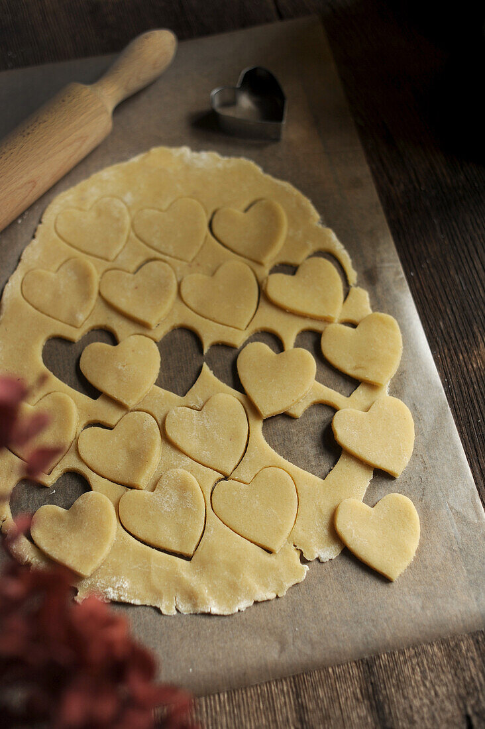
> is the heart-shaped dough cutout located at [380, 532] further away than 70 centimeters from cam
No
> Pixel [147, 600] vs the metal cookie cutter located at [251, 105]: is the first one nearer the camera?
Yes
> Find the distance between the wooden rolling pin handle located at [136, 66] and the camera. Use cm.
The camera sees the wooden rolling pin handle located at [136, 66] at a depth of 61.9 centimeters.
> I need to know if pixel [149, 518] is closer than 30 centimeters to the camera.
No
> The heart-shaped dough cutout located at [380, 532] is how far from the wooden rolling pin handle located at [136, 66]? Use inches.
Measured in 3D, the distance from the wooden rolling pin handle located at [136, 66] to the heart-shaped dough cutout located at [380, 532] is 16.5 inches.
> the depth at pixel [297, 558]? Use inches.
The distance between the lens and pixel [297, 558] is 18.8 inches.
